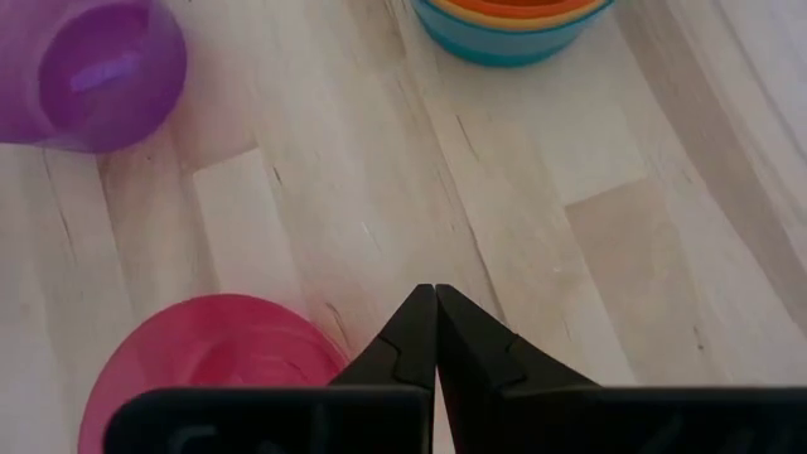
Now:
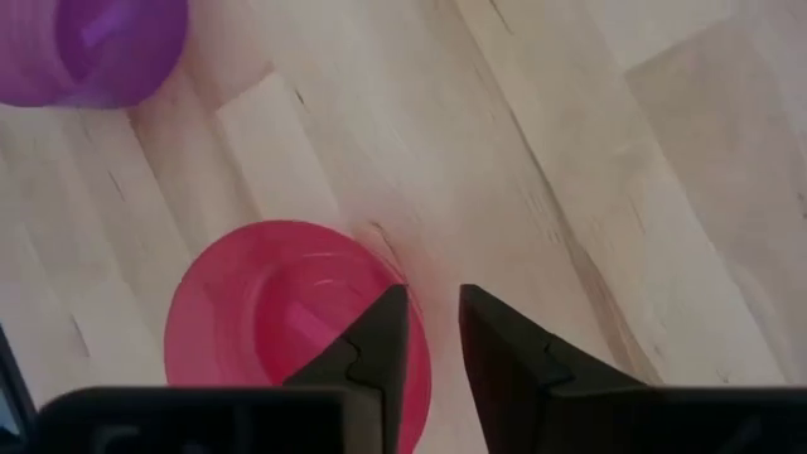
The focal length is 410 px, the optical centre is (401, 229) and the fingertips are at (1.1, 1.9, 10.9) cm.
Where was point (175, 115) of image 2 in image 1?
[149, 171]
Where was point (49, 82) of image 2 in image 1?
[23, 120]
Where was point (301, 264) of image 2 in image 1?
[248, 338]
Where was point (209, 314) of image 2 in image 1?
[142, 385]
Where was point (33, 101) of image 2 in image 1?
[7, 138]
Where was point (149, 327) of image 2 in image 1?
[66, 405]
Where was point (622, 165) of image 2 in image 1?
[557, 283]
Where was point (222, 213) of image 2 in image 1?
[178, 282]
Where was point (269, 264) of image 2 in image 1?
[215, 335]
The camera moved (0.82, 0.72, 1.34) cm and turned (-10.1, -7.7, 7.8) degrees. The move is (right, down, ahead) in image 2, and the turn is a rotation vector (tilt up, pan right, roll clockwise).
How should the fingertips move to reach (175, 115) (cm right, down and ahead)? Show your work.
In image 1: (149, 171)
Lens distortion: small
Without the rotation = (149, 171) rotated by (10.1, 7.7, -7.8) degrees = (203, 132)
Disparity in x = 203 - 175 = 28 px
Pixels from centre = 203 - 401 = -198 px
Depth = (focal length × move right - pixels from centre × move ahead) / disparity = (410 × 0.82 - (-198) × 1.34) / 28 = (336.2 - (-265.32)) / 28 = 601.52 / 28 = 21.5 cm
Right of the camera ≈ -12.0 cm
Down from the camera ≈ -6.0 cm
Offset = (right, down, depth) - fingertips = (-12.0, -6.0, 21.5) - (1.1, 1.9, 10.9) = (-13.1, -7.9, 10.6) cm
Between the fingers? no
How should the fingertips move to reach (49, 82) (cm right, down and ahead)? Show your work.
In image 1: (23, 120)
Lens distortion: small
Without the rotation = (23, 120) rotated by (10.1, 7.7, -7.8) degrees = (84, 102)
Disparity in x = 84 - 49 = 35 px
Pixels from centre = 84 - 401 = -317 px
Depth = (focal length × move right - pixels from centre × move ahead) / disparity = (410 × 0.82 - (-317) × 1.34) / 35 = (336.2 - (-424.78)) / 35 = 760.98 / 35 = 21.7 cm
Right of the camera ≈ -18.9 cm
Down from the camera ≈ -7.9 cm
Offset = (right, down, depth) - fingertips = (-18.9, -7.9, 21.7) - (1.1, 1.9, 10.9) = (-20.0, -9.8, 10.8) cm
Between the fingers? no
